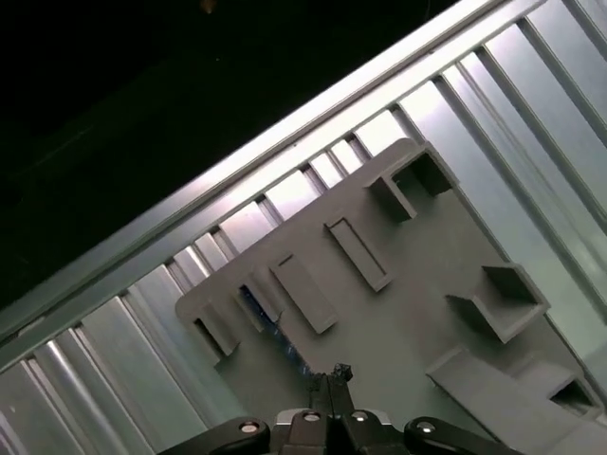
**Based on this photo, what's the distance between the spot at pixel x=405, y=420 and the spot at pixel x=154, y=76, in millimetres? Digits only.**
1116

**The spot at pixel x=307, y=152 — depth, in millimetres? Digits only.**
274

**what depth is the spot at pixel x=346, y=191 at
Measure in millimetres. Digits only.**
267

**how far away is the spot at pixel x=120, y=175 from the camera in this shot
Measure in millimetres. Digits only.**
1044

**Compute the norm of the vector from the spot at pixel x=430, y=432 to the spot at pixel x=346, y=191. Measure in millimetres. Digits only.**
180

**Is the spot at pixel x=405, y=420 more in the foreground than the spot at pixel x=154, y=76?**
yep

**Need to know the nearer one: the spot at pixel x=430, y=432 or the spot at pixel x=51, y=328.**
spot at pixel x=430, y=432

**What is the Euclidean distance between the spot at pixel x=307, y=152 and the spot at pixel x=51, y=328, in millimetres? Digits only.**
222

